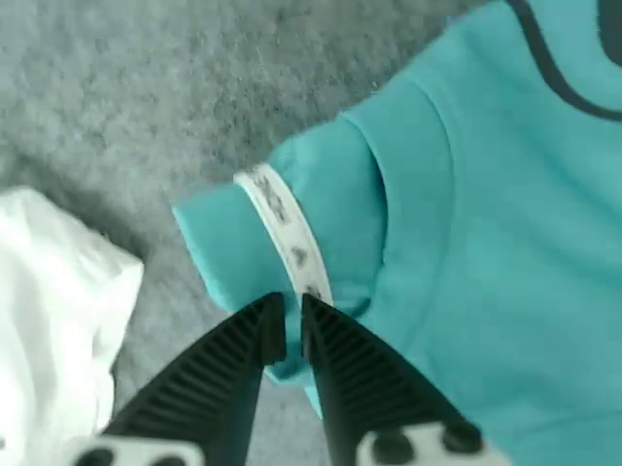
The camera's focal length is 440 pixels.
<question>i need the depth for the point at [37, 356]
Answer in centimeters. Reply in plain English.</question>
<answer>About 14.6 centimetres from the camera.</answer>
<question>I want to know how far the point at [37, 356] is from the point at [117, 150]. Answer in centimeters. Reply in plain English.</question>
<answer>Roughly 7.3 centimetres in a straight line.</answer>
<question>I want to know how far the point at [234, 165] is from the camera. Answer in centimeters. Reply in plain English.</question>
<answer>14.3 centimetres.</answer>
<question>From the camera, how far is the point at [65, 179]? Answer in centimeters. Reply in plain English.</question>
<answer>Approximately 14.6 centimetres.</answer>
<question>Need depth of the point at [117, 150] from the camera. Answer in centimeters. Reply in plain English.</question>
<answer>Approximately 14.3 centimetres.</answer>
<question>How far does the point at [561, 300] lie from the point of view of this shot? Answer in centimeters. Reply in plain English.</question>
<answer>It's about 13.7 centimetres away.</answer>
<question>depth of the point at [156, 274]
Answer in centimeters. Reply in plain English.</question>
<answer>15.4 centimetres, roughly.</answer>
